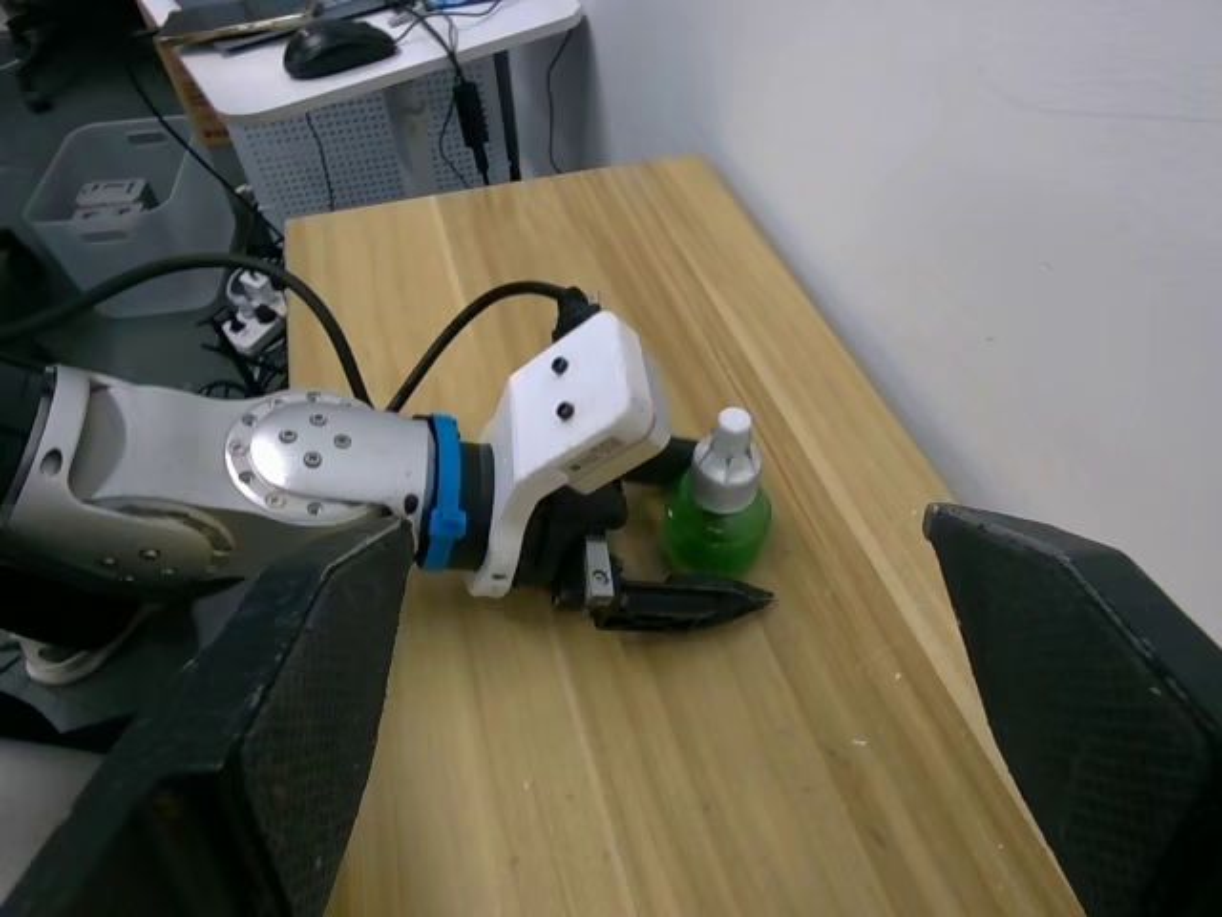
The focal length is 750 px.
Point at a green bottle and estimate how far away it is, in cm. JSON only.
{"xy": [718, 511], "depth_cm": 30.5}
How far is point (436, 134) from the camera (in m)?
0.95
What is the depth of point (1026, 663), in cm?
7.9
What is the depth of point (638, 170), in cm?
54.2
